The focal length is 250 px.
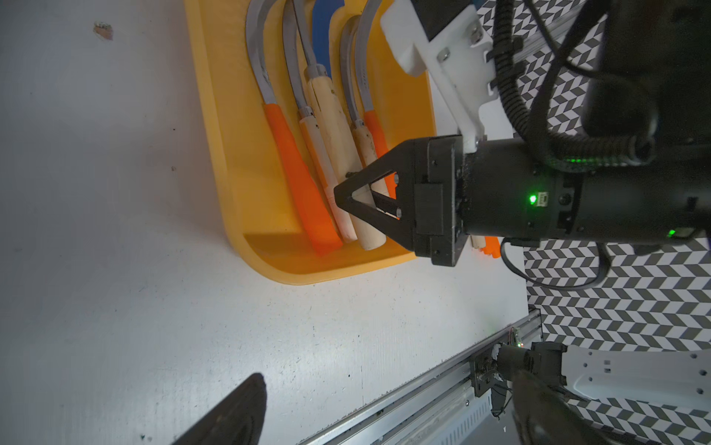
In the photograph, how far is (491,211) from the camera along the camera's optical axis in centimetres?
14.5

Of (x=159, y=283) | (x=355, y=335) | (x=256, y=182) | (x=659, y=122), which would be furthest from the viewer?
(x=355, y=335)

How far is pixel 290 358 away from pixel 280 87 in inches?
10.25

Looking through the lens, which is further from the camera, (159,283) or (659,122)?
(159,283)

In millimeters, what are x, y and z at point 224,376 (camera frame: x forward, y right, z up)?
(207, -121, -112)

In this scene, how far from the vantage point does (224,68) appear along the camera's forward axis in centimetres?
22.6

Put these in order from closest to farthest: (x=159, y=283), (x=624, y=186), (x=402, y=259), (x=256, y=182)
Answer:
(x=624, y=186), (x=159, y=283), (x=256, y=182), (x=402, y=259)

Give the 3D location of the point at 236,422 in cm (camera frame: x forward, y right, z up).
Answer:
(8.0, -4.3, -5.7)

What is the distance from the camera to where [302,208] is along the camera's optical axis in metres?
0.251

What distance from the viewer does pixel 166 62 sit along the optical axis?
0.653 feet

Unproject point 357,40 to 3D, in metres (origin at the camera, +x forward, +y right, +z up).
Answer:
(0.316, -0.016, 0.229)

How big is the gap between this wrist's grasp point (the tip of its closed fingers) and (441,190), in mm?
90

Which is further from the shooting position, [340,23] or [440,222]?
[340,23]

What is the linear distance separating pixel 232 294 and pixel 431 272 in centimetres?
29.3

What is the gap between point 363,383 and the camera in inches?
11.84

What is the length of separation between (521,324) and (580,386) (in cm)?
28.4

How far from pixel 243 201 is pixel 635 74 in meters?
0.253

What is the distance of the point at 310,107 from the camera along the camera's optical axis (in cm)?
26.1

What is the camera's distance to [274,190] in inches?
9.78

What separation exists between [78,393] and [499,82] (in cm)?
30.4

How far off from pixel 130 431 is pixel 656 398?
51.4 centimetres

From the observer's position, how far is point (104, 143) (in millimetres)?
172

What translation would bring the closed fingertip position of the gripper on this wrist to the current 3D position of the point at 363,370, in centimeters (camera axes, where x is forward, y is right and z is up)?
(20.7, -0.8, -10.5)

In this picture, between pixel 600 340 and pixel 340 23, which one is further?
pixel 600 340

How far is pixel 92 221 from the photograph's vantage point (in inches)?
6.51

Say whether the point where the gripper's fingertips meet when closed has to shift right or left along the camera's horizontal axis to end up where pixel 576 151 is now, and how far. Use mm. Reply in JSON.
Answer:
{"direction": "right", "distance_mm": 95}

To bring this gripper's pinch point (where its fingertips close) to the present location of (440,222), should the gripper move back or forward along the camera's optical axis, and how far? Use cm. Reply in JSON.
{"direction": "forward", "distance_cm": 4.3}
